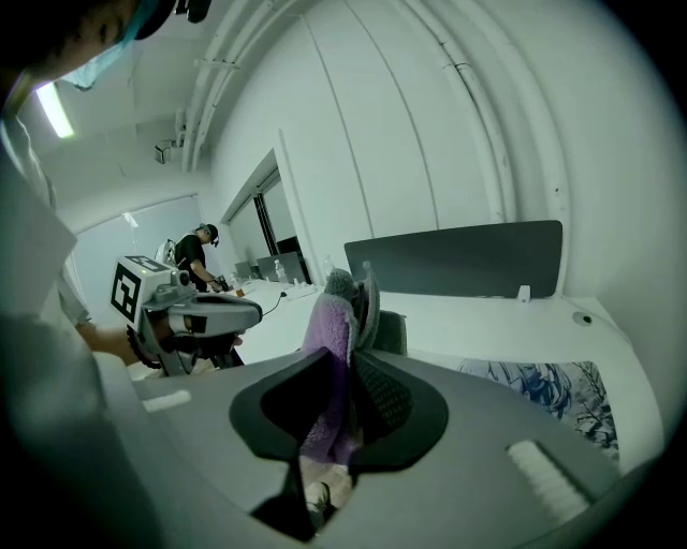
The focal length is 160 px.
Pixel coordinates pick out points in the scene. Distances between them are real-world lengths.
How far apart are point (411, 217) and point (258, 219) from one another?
172.4 centimetres

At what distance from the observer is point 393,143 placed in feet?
1.799

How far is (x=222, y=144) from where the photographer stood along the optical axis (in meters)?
1.441

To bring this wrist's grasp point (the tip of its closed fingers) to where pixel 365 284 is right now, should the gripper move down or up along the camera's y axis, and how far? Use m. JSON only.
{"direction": "up", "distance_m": 0.041}

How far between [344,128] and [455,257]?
0.756 m

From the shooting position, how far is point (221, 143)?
1.449 meters

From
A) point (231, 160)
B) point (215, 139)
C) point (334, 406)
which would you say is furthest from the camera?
point (215, 139)

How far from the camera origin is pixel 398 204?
0.643 metres

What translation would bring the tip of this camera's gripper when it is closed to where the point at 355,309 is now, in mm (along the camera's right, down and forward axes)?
(16, -23, 11)

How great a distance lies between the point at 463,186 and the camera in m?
0.469

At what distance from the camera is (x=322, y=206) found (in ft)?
2.929

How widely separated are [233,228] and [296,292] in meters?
2.260

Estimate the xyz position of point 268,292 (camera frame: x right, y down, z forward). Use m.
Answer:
(-0.593, 0.184, 1.202)

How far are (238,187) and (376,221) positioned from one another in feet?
5.203

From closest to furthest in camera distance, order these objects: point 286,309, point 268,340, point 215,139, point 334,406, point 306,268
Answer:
point 334,406, point 268,340, point 286,309, point 306,268, point 215,139

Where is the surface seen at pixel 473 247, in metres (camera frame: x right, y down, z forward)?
(0.400, -0.067, 0.420)

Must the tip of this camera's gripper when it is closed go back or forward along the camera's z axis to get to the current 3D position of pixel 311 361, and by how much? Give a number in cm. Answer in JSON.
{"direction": "back", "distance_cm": 2.2}

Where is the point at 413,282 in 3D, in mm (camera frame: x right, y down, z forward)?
(272, 53, 602)

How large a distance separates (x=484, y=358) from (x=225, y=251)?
3.216 meters

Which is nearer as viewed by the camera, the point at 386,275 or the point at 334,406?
the point at 334,406

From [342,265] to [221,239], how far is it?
100.10 inches

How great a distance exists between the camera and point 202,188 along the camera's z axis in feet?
6.724

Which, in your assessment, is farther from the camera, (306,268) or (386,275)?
(306,268)

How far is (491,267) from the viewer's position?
15.92 inches

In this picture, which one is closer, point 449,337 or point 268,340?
point 449,337

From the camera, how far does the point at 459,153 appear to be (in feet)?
1.407

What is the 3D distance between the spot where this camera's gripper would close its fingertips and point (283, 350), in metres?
0.504
